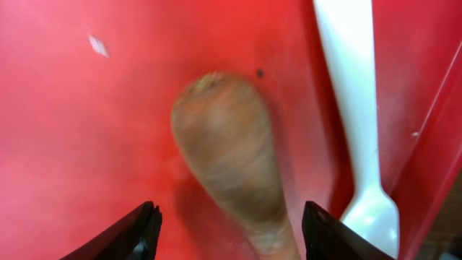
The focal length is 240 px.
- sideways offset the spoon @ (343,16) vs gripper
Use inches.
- Right by 1.8 inches.
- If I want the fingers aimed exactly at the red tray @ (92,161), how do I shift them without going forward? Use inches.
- Left by 2.4 inches; up by 0.6 inches.
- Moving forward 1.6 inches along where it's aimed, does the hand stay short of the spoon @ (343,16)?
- Nope.
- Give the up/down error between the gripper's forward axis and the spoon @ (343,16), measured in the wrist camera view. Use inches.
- Up by 2.8 inches.
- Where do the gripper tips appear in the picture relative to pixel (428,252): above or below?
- Above.
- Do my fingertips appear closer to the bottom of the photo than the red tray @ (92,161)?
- Yep.
